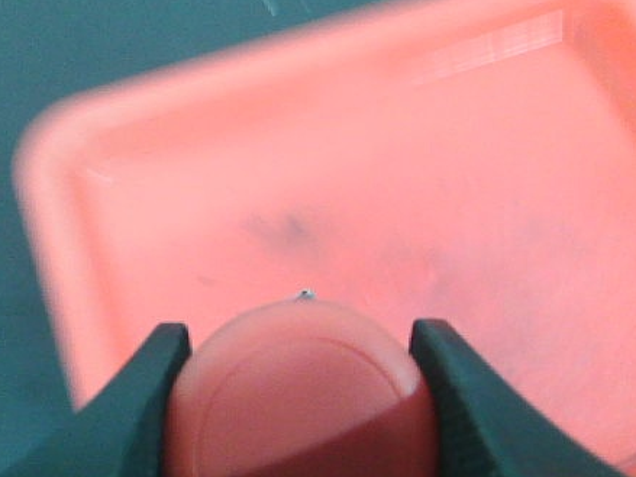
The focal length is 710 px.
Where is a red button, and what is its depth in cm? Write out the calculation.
Location: (302, 435)
Opposite edges: (165, 434), (435, 434)
Size in the image = 435 - 165 = 270 px
True size ≈ 3.4 cm
Depth = focal length * true size / size in the image = 710 * 3.4 / 270 = 8.9 cm
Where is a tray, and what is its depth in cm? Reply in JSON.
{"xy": [42, 186], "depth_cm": 32.1}
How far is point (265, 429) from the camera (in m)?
0.09
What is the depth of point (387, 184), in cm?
36.0
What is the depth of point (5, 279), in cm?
33.4
